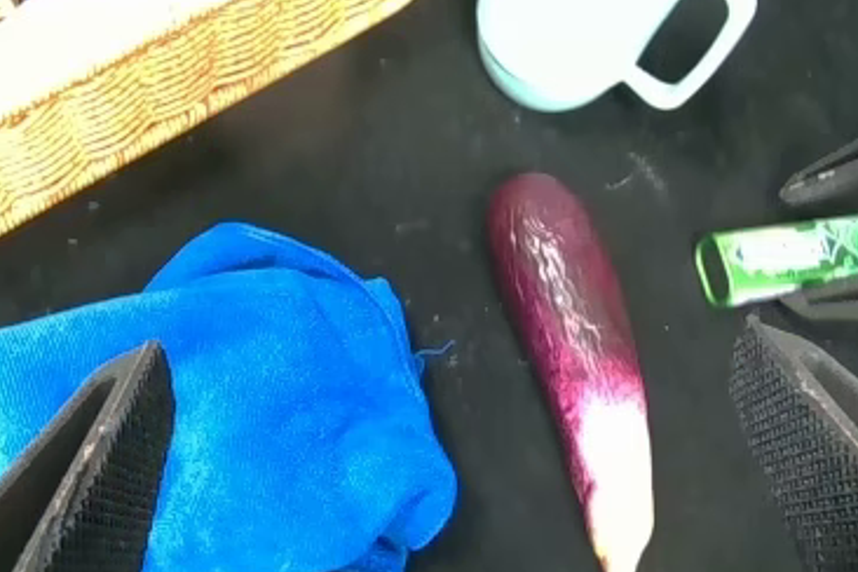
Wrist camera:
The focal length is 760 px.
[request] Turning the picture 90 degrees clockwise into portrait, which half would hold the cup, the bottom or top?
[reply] bottom
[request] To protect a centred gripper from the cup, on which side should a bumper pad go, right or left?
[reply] right
